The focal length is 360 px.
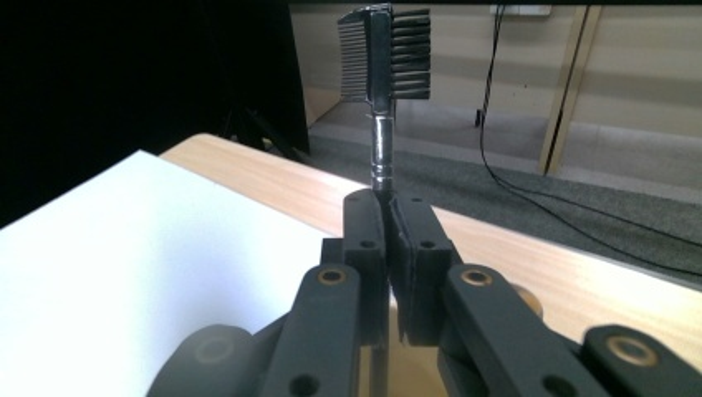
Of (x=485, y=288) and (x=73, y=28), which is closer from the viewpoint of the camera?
(x=485, y=288)

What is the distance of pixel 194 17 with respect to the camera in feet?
4.119

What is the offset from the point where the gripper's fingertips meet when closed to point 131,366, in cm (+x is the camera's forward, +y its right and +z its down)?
(16.2, -17.7, 12.4)

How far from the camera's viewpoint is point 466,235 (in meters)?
0.358

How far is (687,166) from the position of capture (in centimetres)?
133.5

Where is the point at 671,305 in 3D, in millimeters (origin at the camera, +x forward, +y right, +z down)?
(278, 250, 84)

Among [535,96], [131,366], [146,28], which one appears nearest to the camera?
[131,366]

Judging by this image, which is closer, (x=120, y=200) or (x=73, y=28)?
(x=120, y=200)

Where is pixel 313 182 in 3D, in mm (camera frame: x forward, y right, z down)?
(461, -47, -19)

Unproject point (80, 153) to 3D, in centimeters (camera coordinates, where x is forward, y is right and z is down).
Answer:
(108.0, -81.7, -13.5)

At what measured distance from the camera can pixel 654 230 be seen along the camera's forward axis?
1.182 meters

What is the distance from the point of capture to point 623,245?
115.8cm

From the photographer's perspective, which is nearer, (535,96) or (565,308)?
(565,308)

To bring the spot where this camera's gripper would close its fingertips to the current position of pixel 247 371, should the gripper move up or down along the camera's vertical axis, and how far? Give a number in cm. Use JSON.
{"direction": "down", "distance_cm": 1.9}

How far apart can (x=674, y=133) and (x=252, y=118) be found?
1479mm

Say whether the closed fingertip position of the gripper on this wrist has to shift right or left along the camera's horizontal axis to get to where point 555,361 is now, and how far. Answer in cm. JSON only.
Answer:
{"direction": "right", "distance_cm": 1.9}

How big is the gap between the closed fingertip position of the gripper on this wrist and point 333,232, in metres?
0.276

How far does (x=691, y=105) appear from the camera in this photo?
3.402 ft

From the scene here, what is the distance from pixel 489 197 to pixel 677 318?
116.8 centimetres

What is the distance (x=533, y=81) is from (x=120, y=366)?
1.337 metres

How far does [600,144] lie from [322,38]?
1.260 m

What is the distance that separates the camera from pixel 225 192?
1.419 feet

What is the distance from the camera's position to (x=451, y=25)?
122.8 cm

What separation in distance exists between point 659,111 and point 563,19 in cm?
40.9

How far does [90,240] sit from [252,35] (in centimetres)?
104.8

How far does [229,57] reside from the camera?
136.3 centimetres

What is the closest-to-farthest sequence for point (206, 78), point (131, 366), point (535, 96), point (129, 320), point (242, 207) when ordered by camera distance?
point (131, 366) < point (129, 320) < point (242, 207) < point (535, 96) < point (206, 78)
